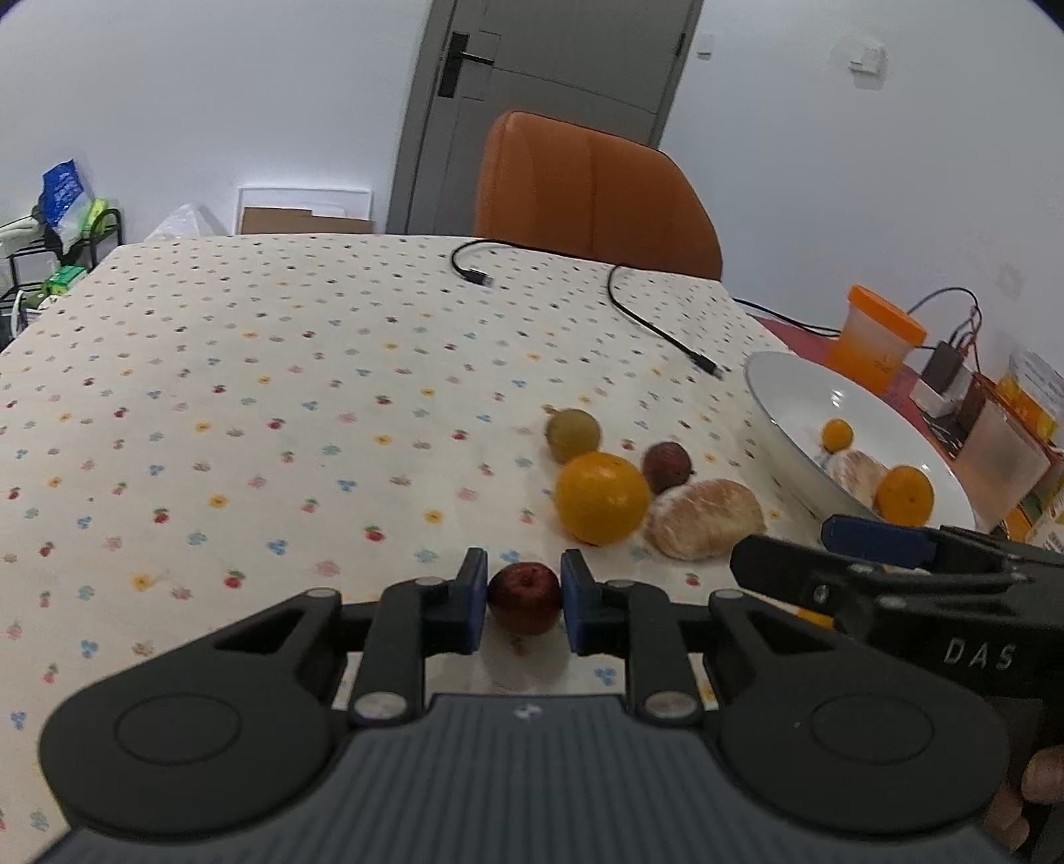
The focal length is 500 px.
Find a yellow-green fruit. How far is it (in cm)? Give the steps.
Position in the image: (574, 433)
Edge pixels: (548, 443), (597, 422)
Apparent span = sqrt((597 - 548)^2 + (443 - 422)^2) = 53 px
Real span: about 2.5 cm
Depth = focal length * real span / apparent span = 500 * 2.5 / 53 = 23.6 cm
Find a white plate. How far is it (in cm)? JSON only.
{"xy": [799, 394], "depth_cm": 33.2}
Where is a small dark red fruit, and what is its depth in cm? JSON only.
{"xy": [523, 592], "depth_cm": 13.0}
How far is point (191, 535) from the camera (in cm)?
14.9
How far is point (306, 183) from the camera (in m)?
1.31
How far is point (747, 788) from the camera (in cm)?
4.2
